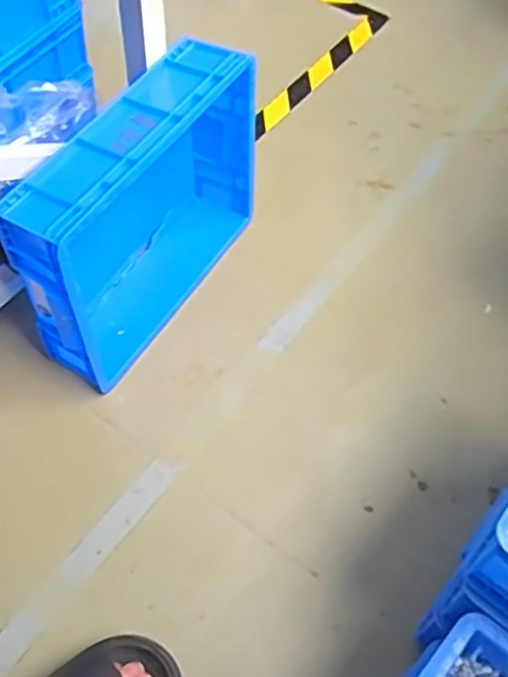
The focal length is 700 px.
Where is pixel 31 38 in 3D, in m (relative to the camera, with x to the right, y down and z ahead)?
(-0.279, -0.374, 0.863)

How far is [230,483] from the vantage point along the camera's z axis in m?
0.888

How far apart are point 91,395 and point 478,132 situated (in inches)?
33.16

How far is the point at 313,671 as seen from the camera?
76.0cm

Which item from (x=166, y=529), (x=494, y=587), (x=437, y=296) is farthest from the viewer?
(x=437, y=296)

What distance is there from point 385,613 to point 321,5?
47.99 inches

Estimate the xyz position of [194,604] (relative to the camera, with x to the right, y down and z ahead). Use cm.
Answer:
(-7.1, 31.2, 80.2)

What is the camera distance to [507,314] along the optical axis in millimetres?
1082

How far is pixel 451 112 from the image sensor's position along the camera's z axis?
4.308ft

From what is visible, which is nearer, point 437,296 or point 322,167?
point 437,296

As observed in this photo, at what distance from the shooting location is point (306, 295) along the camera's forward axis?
1.066 m

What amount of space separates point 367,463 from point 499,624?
0.328 meters

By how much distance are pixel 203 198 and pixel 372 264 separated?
291 mm

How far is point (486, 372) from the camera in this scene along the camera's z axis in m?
1.006

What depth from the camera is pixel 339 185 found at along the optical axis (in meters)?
1.184

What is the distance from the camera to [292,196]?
1.158 meters

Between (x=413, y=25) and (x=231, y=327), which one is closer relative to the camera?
(x=231, y=327)

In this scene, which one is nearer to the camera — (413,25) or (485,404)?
(485,404)

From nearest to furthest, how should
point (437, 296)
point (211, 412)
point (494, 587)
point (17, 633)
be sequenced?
point (494, 587), point (17, 633), point (211, 412), point (437, 296)

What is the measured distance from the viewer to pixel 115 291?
3.409 feet

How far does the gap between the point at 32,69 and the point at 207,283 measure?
38.5 centimetres

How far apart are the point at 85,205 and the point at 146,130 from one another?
0.413 ft

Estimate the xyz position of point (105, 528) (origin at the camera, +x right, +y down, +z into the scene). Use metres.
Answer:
(-0.184, 0.234, 0.839)
